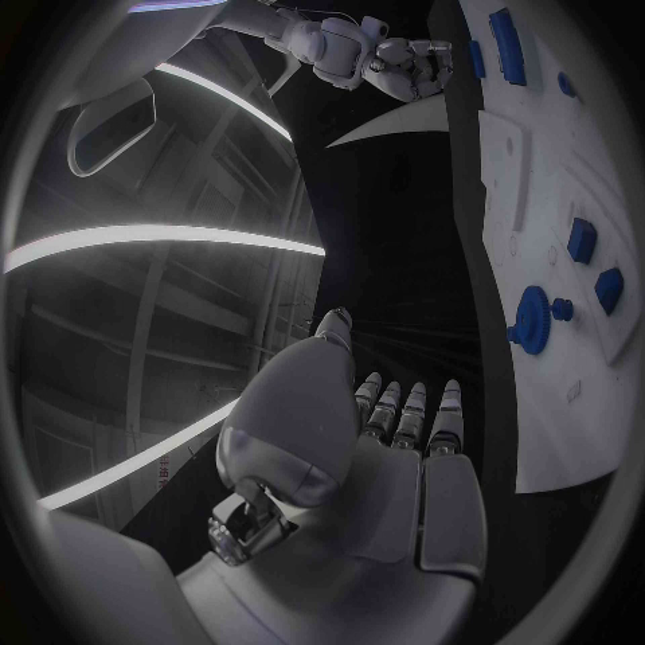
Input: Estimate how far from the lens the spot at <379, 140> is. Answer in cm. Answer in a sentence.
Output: In this image, the depth of the spot at <379, 140> is roughly 87.9cm.
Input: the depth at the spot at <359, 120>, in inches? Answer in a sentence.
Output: The spot at <359, 120> sits 32.9in from the camera.
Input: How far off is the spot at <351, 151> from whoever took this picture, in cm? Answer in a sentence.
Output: The spot at <351, 151> appears at a camera distance of 100.4cm.
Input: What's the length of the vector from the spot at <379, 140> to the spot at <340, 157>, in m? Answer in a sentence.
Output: The actual distance between the spot at <379, 140> and the spot at <340, 157> is close to 0.295m.
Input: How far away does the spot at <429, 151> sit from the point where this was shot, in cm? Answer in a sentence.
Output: In this image, the depth of the spot at <429, 151> is roughly 79.3cm.
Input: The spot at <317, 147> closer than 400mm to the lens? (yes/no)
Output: No.
